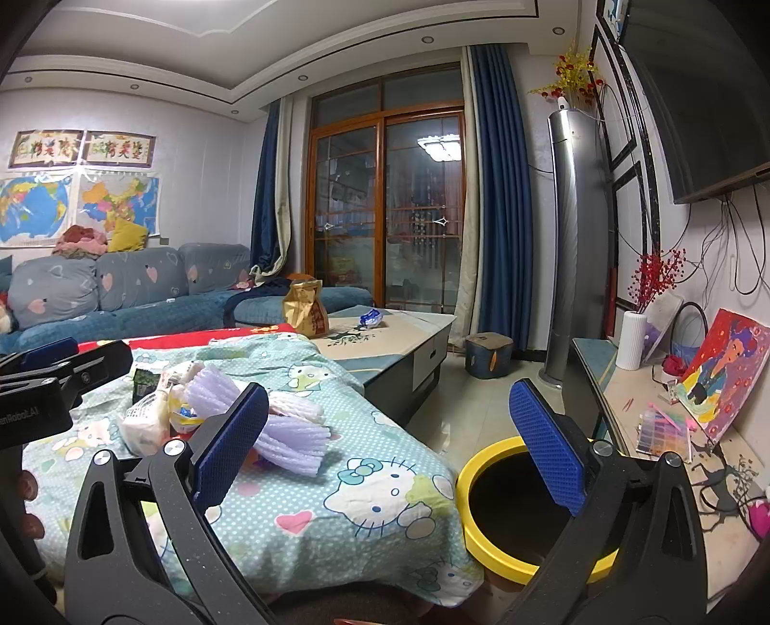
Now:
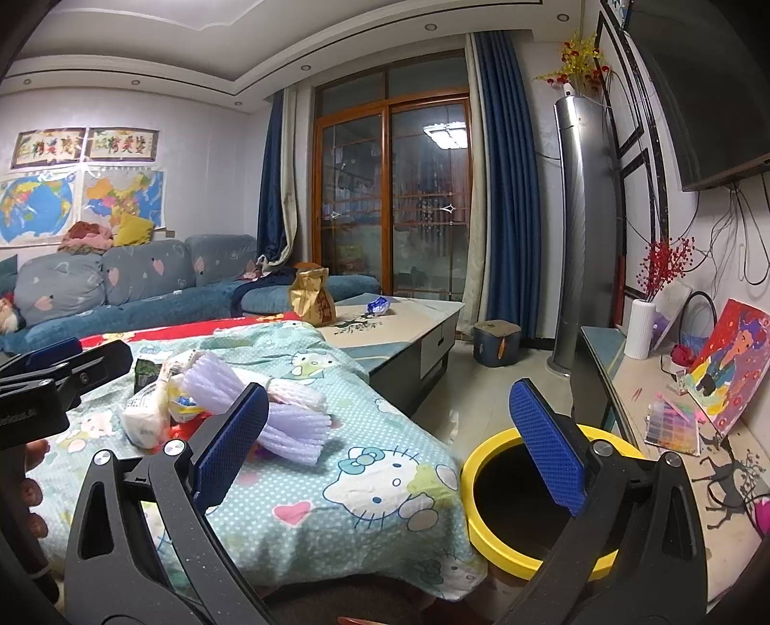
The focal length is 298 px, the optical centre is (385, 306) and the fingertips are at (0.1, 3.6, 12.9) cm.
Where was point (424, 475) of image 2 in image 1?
[421, 485]
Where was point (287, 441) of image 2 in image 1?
[288, 452]
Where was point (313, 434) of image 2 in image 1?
[312, 446]
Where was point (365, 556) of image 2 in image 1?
[365, 564]
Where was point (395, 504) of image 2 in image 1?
[394, 512]
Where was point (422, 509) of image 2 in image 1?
[420, 518]
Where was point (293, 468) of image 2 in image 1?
[294, 478]
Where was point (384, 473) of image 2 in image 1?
[383, 483]
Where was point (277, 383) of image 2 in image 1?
[276, 395]
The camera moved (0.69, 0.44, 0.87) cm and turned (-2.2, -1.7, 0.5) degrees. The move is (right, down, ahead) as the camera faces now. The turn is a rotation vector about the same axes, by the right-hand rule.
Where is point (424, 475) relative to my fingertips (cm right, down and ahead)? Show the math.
Match in image 1: (421, 485)
Lens distortion: too large to triangulate
Estimated depth ≈ 24.0 cm
Right of the camera ≈ 3.6 cm
Down from the camera ≈ 15.5 cm
From the fingertips = (right, down, depth) - fingertips = (3.6, 15.5, 24.0) - (0.1, 3.6, 12.9) = (3.5, 11.9, 11.1) cm
Between the fingers? no
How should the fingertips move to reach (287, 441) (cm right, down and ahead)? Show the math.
Match in image 1: (288, 452)
Lens distortion: too large to triangulate
Estimated depth ≈ 25.1 cm
Right of the camera ≈ -9.3 cm
Down from the camera ≈ 12.8 cm
From the fingertips = (right, down, depth) - fingertips = (-9.3, 12.8, 25.1) - (0.1, 3.6, 12.9) = (-9.4, 9.2, 12.2) cm
Between the fingers? no
